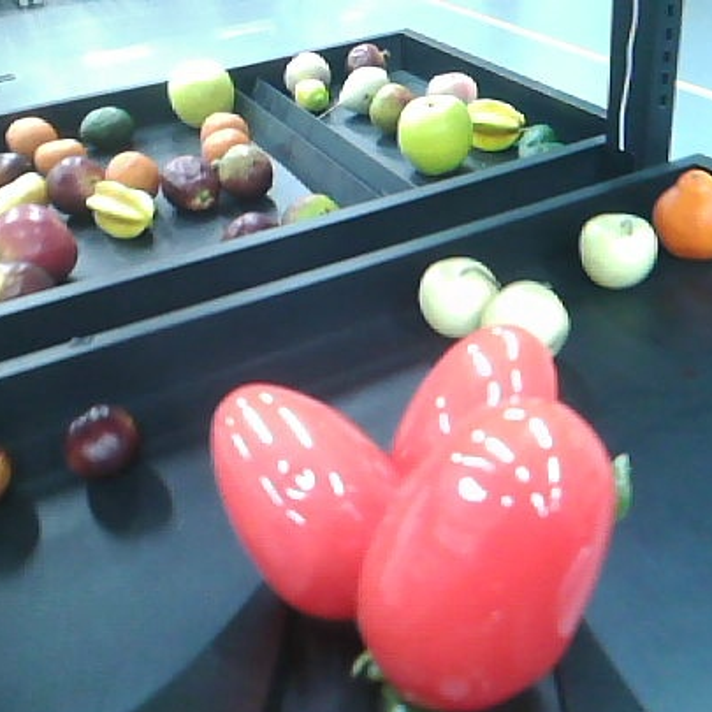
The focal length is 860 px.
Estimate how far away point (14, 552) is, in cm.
70.7
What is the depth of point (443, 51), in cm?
155.2
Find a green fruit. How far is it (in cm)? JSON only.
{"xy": [109, 127], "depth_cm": 143.1}
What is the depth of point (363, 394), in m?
0.84
